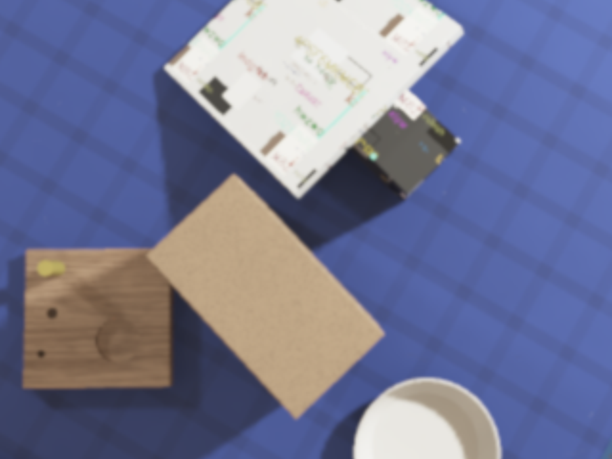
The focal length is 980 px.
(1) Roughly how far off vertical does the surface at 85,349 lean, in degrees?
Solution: 89
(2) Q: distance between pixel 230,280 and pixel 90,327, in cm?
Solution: 18
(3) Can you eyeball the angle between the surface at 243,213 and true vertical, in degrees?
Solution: 90
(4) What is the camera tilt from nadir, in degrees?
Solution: 4
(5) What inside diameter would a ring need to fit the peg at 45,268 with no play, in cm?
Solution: 1
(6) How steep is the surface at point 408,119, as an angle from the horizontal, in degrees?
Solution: 0
